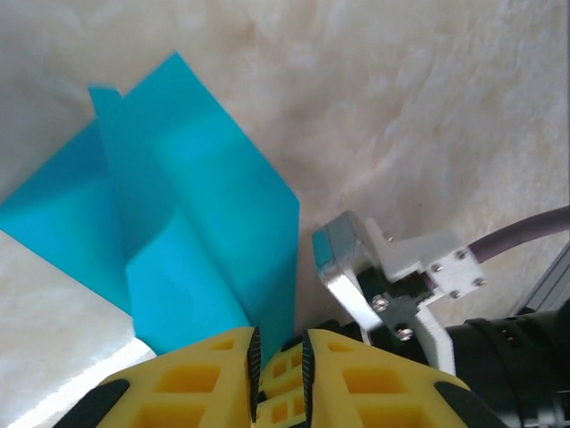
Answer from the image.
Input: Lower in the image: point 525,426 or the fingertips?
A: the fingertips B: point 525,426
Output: B
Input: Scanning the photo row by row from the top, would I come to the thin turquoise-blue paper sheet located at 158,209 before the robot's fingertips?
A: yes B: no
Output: A
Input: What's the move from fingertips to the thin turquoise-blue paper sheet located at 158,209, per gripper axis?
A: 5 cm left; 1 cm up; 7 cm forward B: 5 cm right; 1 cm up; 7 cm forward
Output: A
